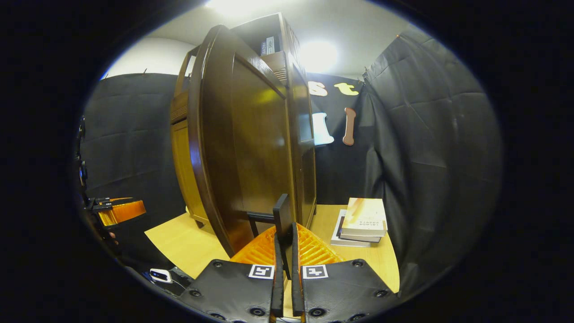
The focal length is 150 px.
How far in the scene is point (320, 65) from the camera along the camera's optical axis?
41.66 inches

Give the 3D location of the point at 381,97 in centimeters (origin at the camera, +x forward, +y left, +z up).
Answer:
(82.2, -72.2, 58.9)

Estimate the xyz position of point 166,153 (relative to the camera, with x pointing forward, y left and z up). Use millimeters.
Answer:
(837, 970, 102)

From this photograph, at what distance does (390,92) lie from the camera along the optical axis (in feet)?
2.232

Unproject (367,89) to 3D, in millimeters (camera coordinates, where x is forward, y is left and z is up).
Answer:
(1019, -740, 802)

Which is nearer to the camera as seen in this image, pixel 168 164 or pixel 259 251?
pixel 259 251

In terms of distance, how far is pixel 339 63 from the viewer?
3.350 feet

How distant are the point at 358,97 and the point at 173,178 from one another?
1747mm

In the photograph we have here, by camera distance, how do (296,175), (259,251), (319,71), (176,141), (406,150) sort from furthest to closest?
(319,71) → (406,150) → (176,141) → (296,175) → (259,251)

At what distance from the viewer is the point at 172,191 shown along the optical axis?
35.06 inches

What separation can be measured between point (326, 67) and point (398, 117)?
2.947 feet

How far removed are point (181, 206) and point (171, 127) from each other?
884 mm

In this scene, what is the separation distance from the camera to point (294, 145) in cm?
33.0

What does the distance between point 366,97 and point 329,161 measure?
2.512 ft

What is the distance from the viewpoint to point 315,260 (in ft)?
0.230

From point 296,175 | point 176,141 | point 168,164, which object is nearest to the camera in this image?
point 296,175

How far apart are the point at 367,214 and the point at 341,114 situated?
2.820 ft

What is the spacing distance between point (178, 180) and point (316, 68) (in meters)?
1.488

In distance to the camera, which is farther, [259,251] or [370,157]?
[370,157]

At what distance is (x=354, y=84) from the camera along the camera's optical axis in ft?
3.409

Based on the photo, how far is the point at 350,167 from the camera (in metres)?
1.017

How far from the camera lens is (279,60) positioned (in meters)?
0.291

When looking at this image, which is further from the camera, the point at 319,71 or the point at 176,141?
the point at 319,71
